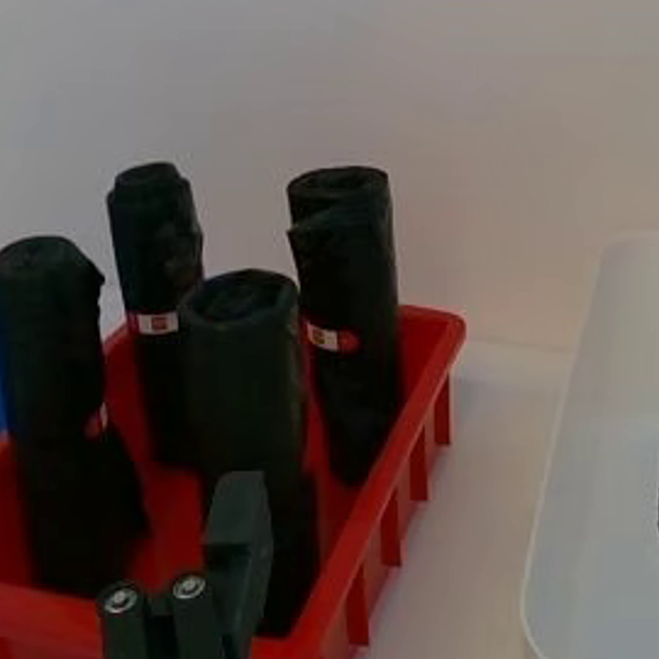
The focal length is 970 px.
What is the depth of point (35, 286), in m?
0.36
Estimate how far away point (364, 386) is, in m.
0.46
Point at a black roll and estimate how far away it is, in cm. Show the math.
Pixel: (81, 491)
Edge pixels: (9, 426), (102, 409)
Span in the image = √((102 − 9)² + (426 − 409)²) = 95 px
Physical span ≈ 3.6 cm
Distance from the camera = focal length × physical span / span in the image = 970 × 3.6 / 95 = 36.8 cm
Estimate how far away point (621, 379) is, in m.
0.52
